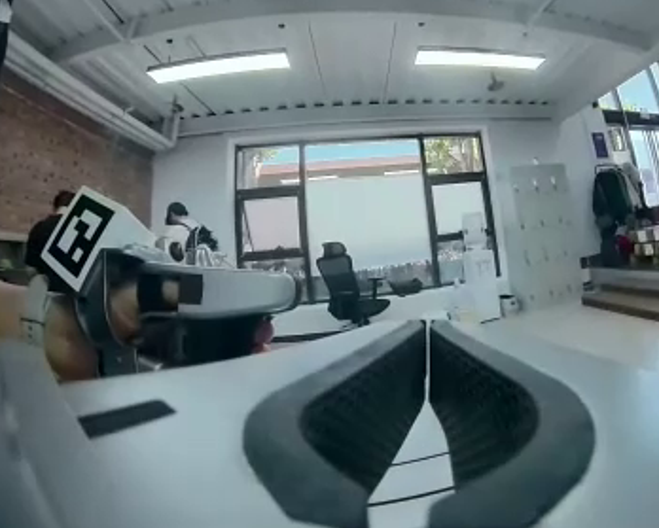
Less than 200 centimeters between the lens and pixel (455, 76)? Write 1 for yes and 0 for no. -> 0
Depth of pixel (591, 209) from the viewer in centimeters? Answer in a sentence. -> The range from the camera to pixel (591, 209) is 288 centimeters.
Quick sanity check: pixel (468, 243) more than 700 centimeters out from the camera? Write 1 for yes and 0 for no. -> 0
